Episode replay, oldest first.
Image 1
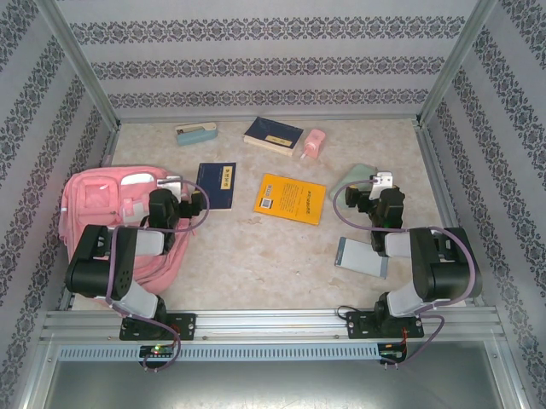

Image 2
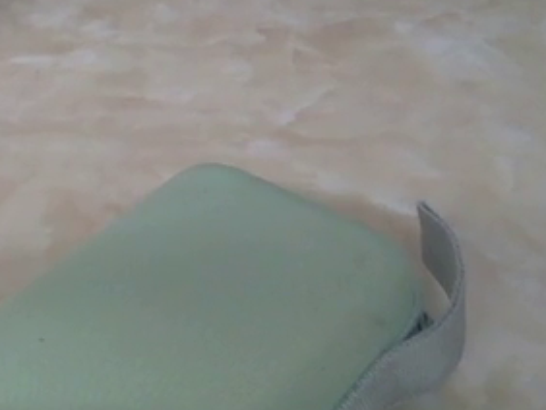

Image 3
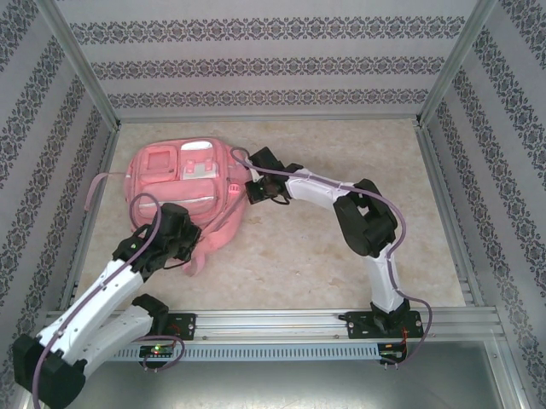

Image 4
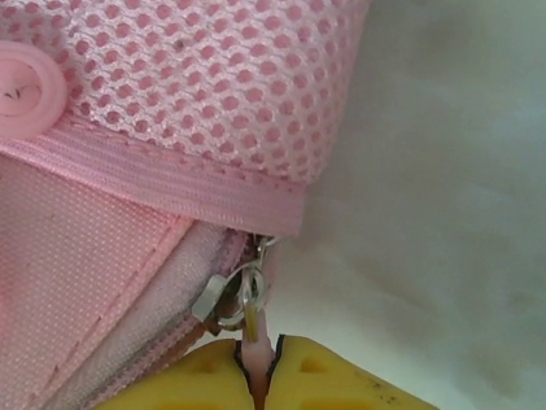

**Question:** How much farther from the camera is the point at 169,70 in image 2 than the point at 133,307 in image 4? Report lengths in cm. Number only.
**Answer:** 22.2

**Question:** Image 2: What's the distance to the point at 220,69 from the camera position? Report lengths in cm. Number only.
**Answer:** 30.2

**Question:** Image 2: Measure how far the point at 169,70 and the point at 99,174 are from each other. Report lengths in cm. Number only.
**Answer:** 6.4

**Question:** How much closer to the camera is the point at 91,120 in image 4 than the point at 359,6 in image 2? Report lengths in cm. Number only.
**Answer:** 26.5

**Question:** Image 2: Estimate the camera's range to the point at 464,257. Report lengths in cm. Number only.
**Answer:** 23.8

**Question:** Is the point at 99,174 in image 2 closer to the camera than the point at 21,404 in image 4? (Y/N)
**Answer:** N

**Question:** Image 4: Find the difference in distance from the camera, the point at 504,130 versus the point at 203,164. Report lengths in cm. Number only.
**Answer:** 5.2

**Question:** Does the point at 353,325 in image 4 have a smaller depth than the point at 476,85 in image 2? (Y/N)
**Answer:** Y

